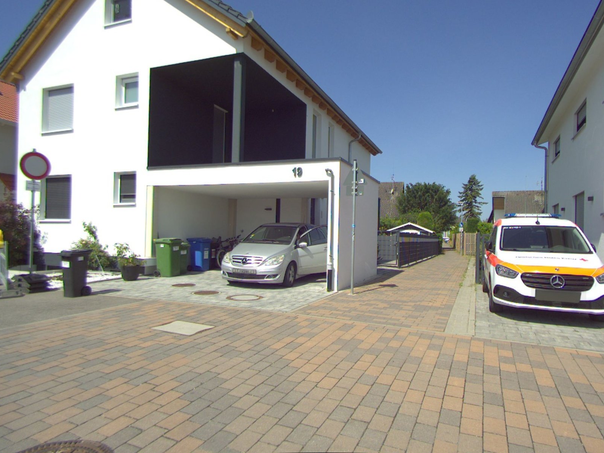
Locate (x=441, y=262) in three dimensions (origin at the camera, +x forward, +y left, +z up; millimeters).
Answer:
(17973, -6906, -1738)

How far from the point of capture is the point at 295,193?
13336 millimetres

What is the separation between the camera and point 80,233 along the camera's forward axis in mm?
12229

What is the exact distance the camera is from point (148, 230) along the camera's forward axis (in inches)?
439

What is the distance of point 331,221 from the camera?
878 cm

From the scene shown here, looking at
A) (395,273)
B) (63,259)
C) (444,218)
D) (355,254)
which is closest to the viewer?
(63,259)

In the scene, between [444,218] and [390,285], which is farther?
[444,218]

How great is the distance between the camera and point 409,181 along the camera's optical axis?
43.1 metres

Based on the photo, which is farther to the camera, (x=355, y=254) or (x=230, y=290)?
(x=355, y=254)

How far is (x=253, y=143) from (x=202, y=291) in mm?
7962

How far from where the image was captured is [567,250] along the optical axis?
597cm

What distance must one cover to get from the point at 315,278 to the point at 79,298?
18.3 feet

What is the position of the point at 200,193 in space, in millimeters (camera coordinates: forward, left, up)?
(13516, 3614, 1149)

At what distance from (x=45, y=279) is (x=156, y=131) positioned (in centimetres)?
492

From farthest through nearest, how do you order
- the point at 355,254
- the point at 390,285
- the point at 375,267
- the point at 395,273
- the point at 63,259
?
1. the point at 375,267
2. the point at 395,273
3. the point at 355,254
4. the point at 390,285
5. the point at 63,259

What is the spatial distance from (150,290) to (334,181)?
15.4 ft

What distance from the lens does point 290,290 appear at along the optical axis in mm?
8376

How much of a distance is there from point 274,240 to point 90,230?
591 centimetres

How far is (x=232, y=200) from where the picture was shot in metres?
14.9

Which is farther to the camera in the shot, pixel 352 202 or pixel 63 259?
pixel 352 202

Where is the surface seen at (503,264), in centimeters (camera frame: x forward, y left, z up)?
(599, -336, -60)

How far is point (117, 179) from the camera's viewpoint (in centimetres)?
1179

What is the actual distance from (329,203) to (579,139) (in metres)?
7.92
